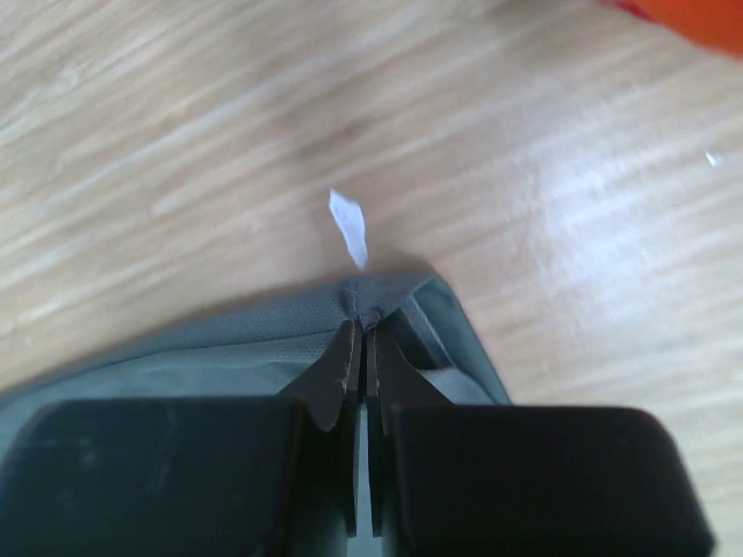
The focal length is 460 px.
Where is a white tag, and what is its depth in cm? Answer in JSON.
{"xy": [346, 211], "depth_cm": 16.0}
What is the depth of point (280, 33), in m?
0.142
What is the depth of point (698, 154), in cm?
14.0
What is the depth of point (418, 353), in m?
0.171
